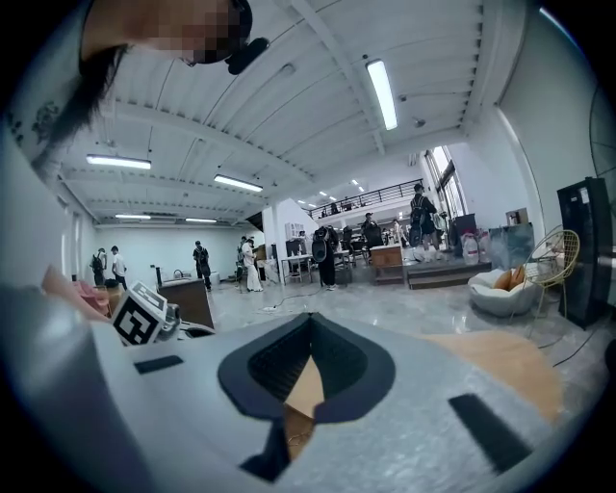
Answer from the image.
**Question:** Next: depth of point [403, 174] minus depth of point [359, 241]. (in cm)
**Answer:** The front-to-back separation from point [359, 241] back to point [403, 174] is 77cm.

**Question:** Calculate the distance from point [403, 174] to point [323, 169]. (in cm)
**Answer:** In the real scene, point [403, 174] and point [323, 169] are separated by 355cm, point to point.

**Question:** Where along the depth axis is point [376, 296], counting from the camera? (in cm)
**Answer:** Relative to the camera, point [376, 296] sits at a depth of 222cm.

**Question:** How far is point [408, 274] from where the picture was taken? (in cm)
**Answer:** The picture puts point [408, 274] at a depth of 243cm.

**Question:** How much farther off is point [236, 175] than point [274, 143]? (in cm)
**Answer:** Taking point [274, 143] as the reference, point [236, 175] is farther away by 74cm.

